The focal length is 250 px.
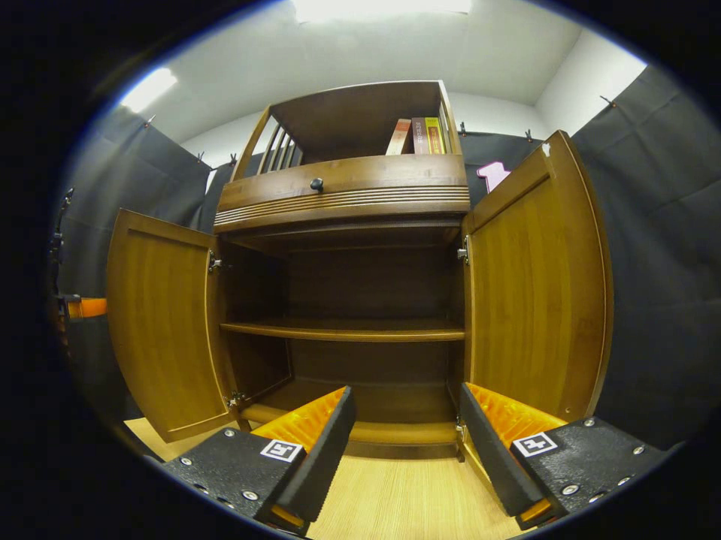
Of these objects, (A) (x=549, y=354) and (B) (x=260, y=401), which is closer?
(A) (x=549, y=354)

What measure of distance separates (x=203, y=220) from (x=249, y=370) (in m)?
1.000

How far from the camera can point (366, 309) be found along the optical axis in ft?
2.435

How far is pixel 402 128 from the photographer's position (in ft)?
2.042

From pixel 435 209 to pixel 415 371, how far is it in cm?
58.5

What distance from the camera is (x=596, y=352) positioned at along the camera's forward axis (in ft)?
0.295

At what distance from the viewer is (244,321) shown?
1.835 feet

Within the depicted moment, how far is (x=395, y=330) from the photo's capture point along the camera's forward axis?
0.442 metres

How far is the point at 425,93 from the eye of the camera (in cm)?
55.0

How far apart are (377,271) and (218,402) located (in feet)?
2.081

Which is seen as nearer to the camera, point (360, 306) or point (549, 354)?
point (549, 354)

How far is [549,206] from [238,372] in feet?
2.337

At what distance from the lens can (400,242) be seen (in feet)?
2.070

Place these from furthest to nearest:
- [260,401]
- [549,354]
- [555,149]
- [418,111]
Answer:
[418,111] → [260,401] → [549,354] → [555,149]

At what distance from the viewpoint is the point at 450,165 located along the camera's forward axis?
1.310 ft

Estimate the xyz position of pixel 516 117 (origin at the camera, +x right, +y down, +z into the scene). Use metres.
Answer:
(1.357, -1.663, 1.453)

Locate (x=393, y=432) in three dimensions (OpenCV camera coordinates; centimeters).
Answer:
(5.7, 41.7, 42.6)

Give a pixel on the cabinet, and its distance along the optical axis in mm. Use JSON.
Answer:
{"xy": [343, 194], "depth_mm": 429}
